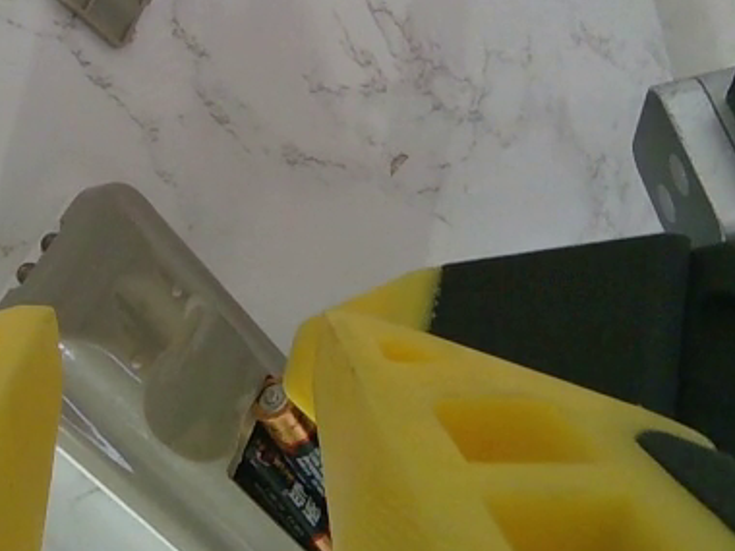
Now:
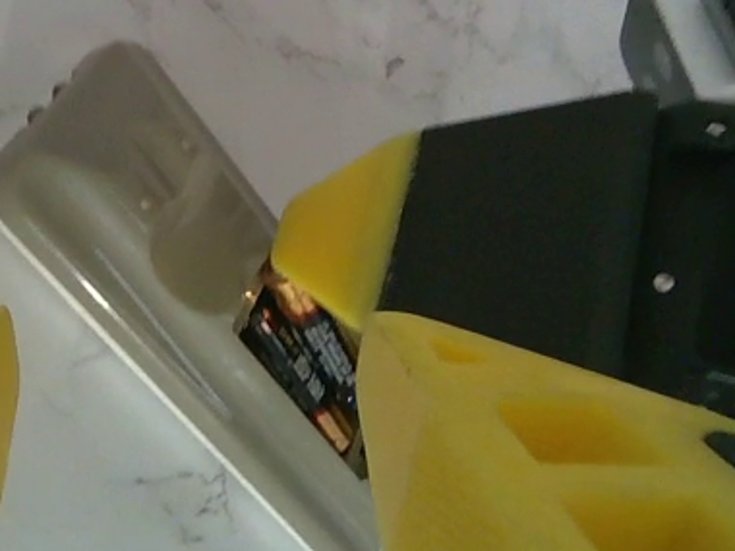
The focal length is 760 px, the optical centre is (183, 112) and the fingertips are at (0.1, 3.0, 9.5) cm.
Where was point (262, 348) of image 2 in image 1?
[256, 483]
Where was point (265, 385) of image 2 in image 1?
[259, 521]
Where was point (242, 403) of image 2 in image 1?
[235, 541]
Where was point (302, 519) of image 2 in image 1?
out of view
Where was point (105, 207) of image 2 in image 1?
[96, 369]
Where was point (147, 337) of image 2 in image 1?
[141, 490]
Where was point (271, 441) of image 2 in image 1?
out of view
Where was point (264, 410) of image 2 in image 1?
[258, 545]
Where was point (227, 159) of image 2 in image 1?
[224, 295]
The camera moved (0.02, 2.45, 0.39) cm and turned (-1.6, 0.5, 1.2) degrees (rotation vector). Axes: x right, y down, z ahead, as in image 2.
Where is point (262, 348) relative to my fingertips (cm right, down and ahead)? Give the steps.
In image 1: (256, 483)
Lens distortion: small
With the camera's turn undone = (256, 483) rotated by (1.6, -0.5, -1.2) degrees = (256, 455)
Disparity in y = 455 - 348 = 107 px
Pixels from centre = 455 - 112 = 343 px
Depth = (focal length × move down - pixels from centre × move ahead) / disparity = (760 × 2.45 - 343 × 0.39) / 107 = (1862 - 133.77) / 107 = 1728.23 / 107 = 16.2 cm
Right of the camera = (x - centre x) × depth / focal length = (262 - 183) × 16.2 / 760 = 1.7 cm
Down from the camera = (y - centre y) × depth / focal length = (348 - 112) × 16.2 / 760 = 5.0 cm
Offset = (right, down, depth) - fingertips = (1.7, 5.0, 16.2) - (0.1, 3.0, 9.5) = (1.6, 2.0, 6.7) cm
Between the fingers? no
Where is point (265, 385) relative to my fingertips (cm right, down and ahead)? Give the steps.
In image 1: (259, 521)
Lens distortion: small
With the camera's turn undone = (259, 521) rotated by (1.6, -0.5, -1.2) degrees = (259, 492)
Disparity in y = 492 - 385 = 107 px
Pixels from centre = 492 - 112 = 380 px
Depth = (focal length × move down - pixels from centre × move ahead) / disparity = (760 × 2.45 - 380 × 0.39) / 107 = (1862 - 148.2) / 107 = 1713.8 / 107 = 16.0 cm
Right of the camera = (x - centre x) × depth / focal length = (265 - 183) × 16.0 / 760 = 1.7 cm
Down from the camera = (y - centre y) × depth / focal length = (385 - 112) × 16.0 / 760 = 5.7 cm
Offset = (right, down, depth) - fingertips = (1.7, 5.7, 16.0) - (0.1, 3.0, 9.5) = (1.6, 2.7, 6.5) cm
Between the fingers? no
